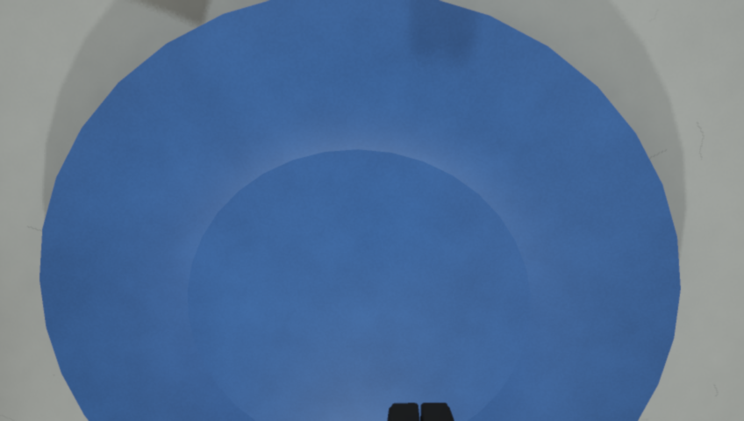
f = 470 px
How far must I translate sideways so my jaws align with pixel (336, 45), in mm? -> left: 24
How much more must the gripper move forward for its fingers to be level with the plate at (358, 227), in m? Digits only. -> 0.060
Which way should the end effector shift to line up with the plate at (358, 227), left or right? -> left
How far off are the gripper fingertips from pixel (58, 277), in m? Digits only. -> 0.137
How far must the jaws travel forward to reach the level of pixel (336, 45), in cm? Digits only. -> 5.5
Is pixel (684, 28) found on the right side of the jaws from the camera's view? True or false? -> true
